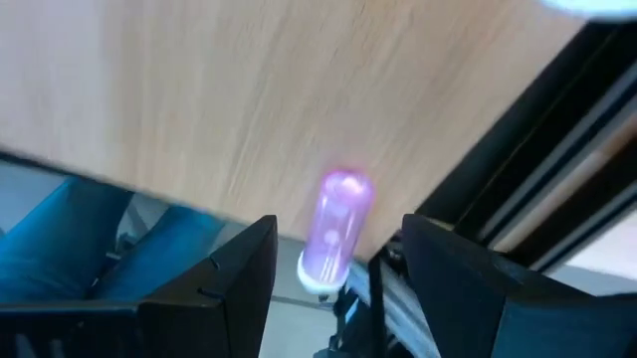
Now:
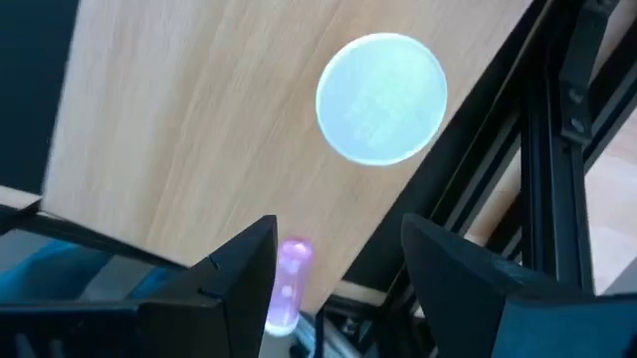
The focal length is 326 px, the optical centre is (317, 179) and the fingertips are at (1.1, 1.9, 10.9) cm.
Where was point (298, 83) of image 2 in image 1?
out of view
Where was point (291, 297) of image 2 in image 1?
[338, 244]
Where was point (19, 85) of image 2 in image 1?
out of view
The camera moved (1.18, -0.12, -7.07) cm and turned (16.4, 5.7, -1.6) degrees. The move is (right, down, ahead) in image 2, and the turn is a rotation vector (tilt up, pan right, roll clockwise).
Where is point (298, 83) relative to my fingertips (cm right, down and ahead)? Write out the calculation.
Match in image 1: out of view, so can't triangulate
Depth by eye ≈ 17.7 cm
Right of the camera = (x − centre x) × depth / focal length = (298 − 317) × 17.7 / 326 = -1.0 cm
Down from the camera = (y − centre y) × depth / focal length = (83 − 179) × 17.7 / 326 = -5.2 cm
Offset = (right, down, depth) − fingertips = (-1.0, -5.2, 17.7) − (1.1, 1.9, 10.9) = (-2.1, -7.1, 6.8) cm
Would the fingertips close on that exact spot? no
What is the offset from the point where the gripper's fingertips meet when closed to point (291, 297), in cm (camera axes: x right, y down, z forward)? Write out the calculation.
Match in image 1: (338, 244)
Lens distortion: small
With the camera's turn undone = (338, 244) rotated by (-16.4, -5.7, 1.6) degrees = (302, 350)
Parallax in y = 350 − 297 = 53 px
Pixels from centre = 350 − 179 = 171 px
Depth = (focal length × move down − pixels from centre × move ahead) / parallax = (326 × (-0.12) − 171 × (-7.07)) / 53 = (-39.12 − (-1208.97)) / 53 = 1169.85 / 53 = 22.1 cm
Right of the camera = (x − centre x) × depth / focal length = (291 − 317) × 22.1 / 326 = -1.8 cm
Down from the camera = (y − centre y) × depth / focal length = (297 − 179) × 22.1 / 326 = 8.0 cm
Offset = (right, down, depth) − fingertips = (-1.8, 8.0, 22.1) − (1.1, 1.9, 10.9) = (-2.9, 6.1, 11.2) cm
Would the fingertips close on that exact spot? no
